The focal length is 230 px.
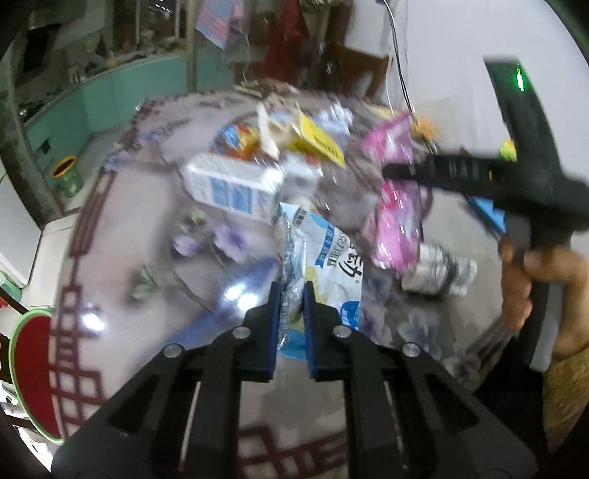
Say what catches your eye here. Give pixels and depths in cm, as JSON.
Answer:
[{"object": "round patterned table", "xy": [122, 228], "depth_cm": 23.0}, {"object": "pink bag", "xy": [398, 224], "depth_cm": 16.0}]

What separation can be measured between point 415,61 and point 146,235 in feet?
3.04

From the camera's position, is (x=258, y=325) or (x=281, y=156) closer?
(x=258, y=325)

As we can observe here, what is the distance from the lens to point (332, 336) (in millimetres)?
78

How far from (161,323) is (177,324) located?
0.056ft

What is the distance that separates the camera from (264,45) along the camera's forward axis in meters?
0.82

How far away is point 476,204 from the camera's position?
36.9cm

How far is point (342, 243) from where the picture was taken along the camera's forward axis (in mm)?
149

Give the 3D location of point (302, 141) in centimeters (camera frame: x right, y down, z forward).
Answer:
(1.2, -11.3, 27.0)

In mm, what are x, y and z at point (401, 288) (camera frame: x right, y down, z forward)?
(125, 66, 234)

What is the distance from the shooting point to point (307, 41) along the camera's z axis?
773 millimetres

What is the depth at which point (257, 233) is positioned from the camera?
0.26 meters

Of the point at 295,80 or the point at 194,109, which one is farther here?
the point at 295,80

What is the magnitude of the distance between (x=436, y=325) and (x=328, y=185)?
21.5 cm

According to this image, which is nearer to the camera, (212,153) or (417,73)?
(212,153)

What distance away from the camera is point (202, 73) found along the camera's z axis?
0.90 metres

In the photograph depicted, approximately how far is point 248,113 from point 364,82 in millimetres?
636

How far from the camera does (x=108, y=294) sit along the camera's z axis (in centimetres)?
17.4
